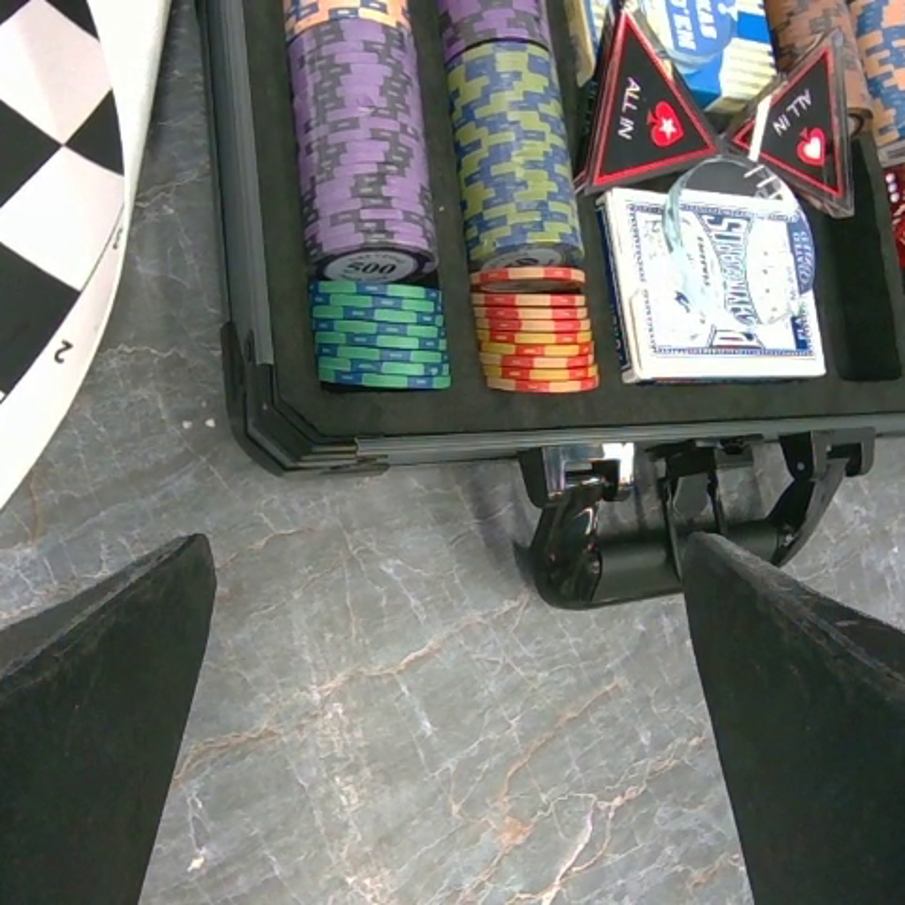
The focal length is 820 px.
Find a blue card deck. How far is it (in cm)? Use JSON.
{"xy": [711, 283], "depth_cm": 27.9}
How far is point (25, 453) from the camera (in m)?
0.23
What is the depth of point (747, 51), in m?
0.31
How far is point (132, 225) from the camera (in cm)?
26.2
